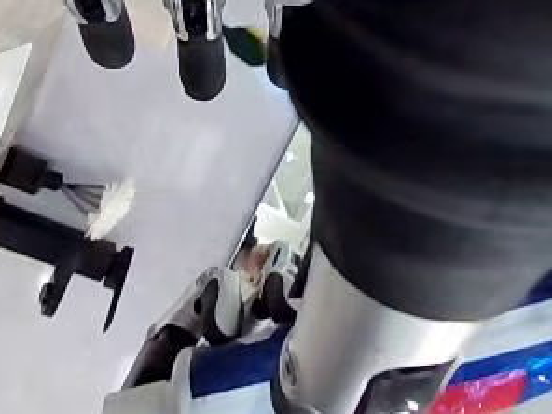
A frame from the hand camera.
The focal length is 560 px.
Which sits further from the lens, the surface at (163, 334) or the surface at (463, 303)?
The surface at (163, 334), by depth.
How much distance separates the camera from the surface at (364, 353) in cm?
Roughly 12.4 centimeters from the viewpoint.
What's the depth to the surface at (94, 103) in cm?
It's roughly 59.8 centimeters from the lens.
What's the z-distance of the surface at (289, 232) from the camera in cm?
The surface at (289, 232) sits about 70.1 centimeters away.
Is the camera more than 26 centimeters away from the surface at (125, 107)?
yep
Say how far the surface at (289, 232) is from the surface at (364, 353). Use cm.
Estimated: 57.7 centimeters.
